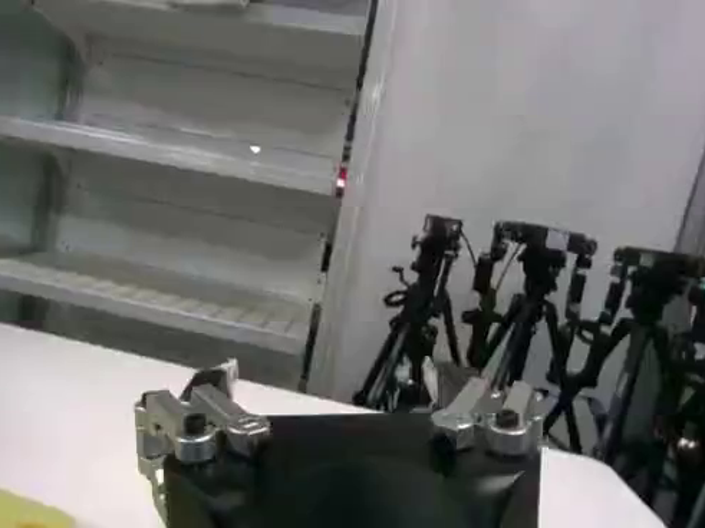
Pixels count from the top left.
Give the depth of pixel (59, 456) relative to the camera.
37.5 cm.
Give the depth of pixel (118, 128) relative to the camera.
143.8 cm.
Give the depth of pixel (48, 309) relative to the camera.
144.7 cm.
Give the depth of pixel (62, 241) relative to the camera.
146.1 cm.
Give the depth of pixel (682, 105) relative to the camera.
153.8 cm.
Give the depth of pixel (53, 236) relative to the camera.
145.5 cm.
